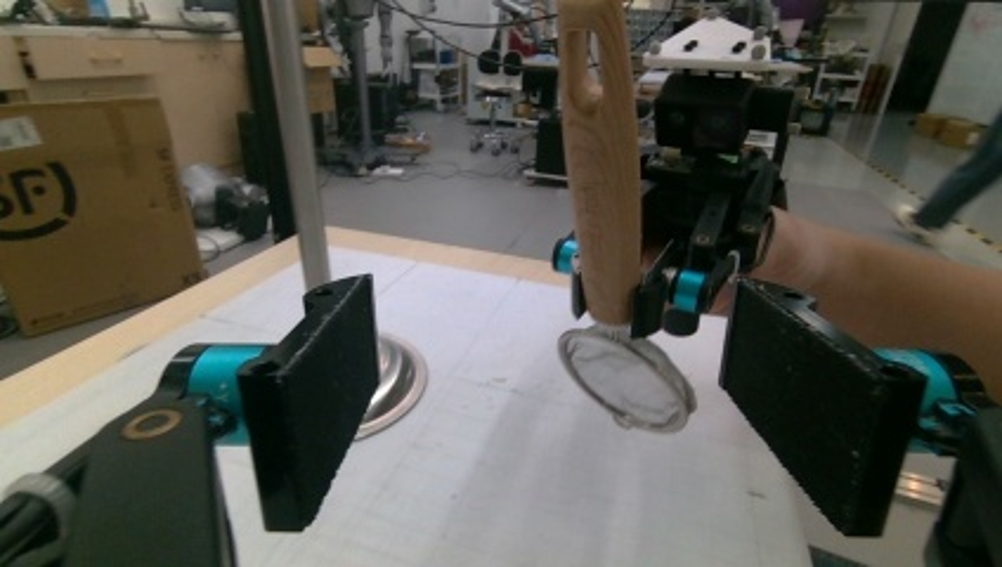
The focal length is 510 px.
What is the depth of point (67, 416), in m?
0.353
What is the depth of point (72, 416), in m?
0.353
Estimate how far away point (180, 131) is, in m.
2.613
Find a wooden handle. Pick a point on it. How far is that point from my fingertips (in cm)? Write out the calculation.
Where the fingertips would meet: at (547, 311), depth ≈ 11.2 cm
Wooden handle: at (610, 216), depth ≈ 17.0 cm
Forward = object depth - fingertip depth = 17.0 - 11.2 = 5.8 cm
Right of the fingertips ≈ 2.6 cm
Down from the fingertips ≈ -2.8 cm
Distance = √(forward² + right² + down²) = √(5.8² + 2.6² + (-2.8)²) = 6.9 cm
